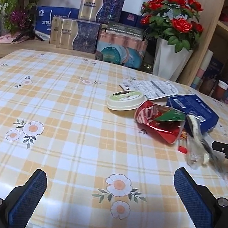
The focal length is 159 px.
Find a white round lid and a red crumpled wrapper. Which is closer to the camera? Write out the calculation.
White round lid: pixel (125, 100), depth ≈ 32.0 cm
Red crumpled wrapper: pixel (157, 125), depth ≈ 28.0 cm
Depths: 28.0 < 32.0
Answer: red crumpled wrapper
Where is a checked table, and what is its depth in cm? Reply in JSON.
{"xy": [59, 112], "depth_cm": 30.5}
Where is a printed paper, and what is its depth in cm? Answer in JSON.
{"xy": [152, 87], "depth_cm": 45.9}
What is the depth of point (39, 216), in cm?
16.3
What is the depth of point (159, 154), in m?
0.283
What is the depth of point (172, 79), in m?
0.682
